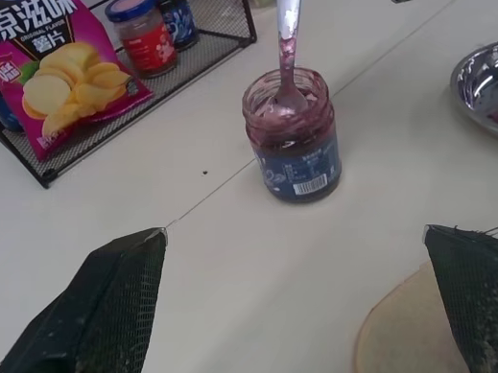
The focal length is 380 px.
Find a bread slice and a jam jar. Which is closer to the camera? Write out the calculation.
Bread slice: at (412, 367), depth: about 18.2 cm
Jam jar: at (295, 146), depth: about 23.8 cm
Compare the depths: 18.2 < 23.8
Closer to the camera: bread slice
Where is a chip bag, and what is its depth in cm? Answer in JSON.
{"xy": [47, 51], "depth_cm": 33.8}
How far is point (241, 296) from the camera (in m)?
0.239
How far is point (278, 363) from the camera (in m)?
0.205
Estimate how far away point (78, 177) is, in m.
0.367
